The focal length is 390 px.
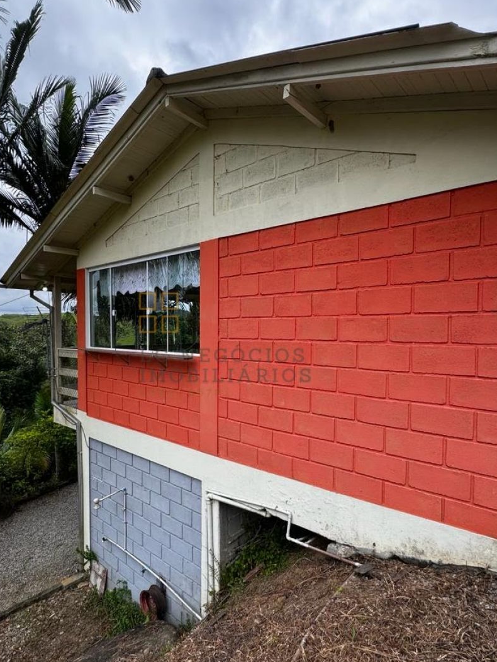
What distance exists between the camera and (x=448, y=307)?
2.88m

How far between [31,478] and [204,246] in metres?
10.1

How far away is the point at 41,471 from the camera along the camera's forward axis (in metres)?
11.2

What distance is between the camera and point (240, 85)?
344cm

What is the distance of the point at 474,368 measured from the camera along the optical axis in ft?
9.10

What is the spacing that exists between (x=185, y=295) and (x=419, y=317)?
2.67m

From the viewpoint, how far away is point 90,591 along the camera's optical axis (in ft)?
20.9

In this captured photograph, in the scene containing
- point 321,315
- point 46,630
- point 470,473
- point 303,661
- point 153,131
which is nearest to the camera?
point 303,661

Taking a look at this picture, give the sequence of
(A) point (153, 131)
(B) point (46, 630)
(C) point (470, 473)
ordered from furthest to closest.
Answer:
1. (B) point (46, 630)
2. (A) point (153, 131)
3. (C) point (470, 473)

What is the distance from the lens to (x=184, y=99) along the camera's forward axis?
4.17 metres

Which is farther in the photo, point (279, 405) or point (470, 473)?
point (279, 405)

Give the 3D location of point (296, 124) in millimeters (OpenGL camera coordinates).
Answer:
(425, 1875, -3711)

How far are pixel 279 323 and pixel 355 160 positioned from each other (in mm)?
1521

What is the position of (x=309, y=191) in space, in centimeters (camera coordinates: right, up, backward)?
(53, 124, -361)

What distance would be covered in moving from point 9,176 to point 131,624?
10315 mm

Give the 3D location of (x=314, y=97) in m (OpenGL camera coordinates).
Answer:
(0.53, 1.91, -3.35)

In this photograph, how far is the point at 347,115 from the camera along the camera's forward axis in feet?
11.1

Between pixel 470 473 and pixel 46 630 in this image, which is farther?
pixel 46 630

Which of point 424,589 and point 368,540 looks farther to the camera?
point 368,540

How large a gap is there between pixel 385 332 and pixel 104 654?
4.65 metres

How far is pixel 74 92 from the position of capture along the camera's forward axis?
10.3 metres

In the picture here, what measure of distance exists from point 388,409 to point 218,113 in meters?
3.45

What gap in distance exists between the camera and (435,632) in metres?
2.32
